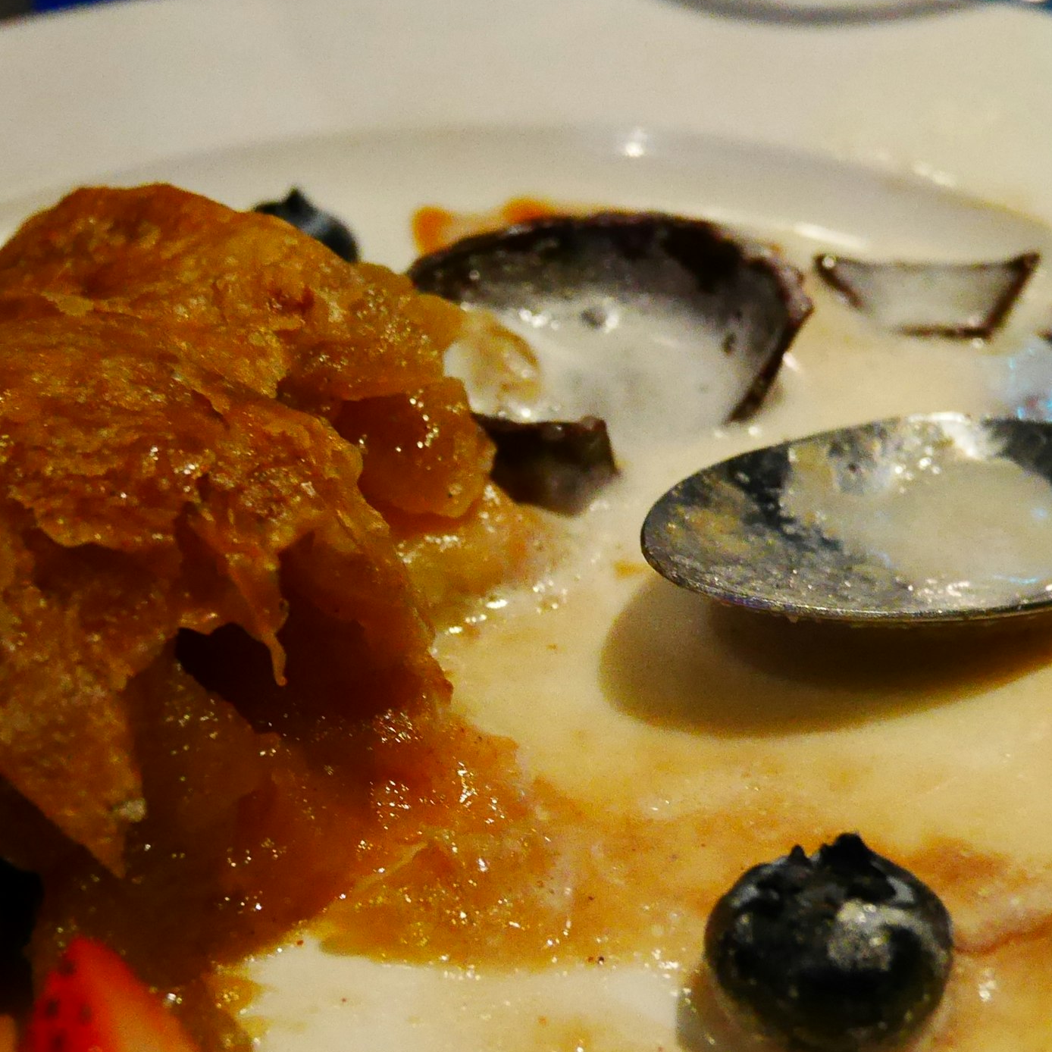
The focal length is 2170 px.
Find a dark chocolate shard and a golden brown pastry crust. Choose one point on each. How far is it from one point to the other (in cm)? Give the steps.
Dark chocolate shard: pixel (634, 314), depth ≈ 22.9 cm
Golden brown pastry crust: pixel (108, 510), depth ≈ 17.4 cm
Offset across the image ≈ 4.9 cm
Depth offset = 22.9 - 17.4 = 5.5 cm
Distance = sqrt(offset across the image^2 + depth offset^2) = sqrt(4.9^2 + 5.5^2) = 7.4 cm
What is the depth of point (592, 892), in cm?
17.6
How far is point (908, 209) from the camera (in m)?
0.238
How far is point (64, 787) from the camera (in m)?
0.167
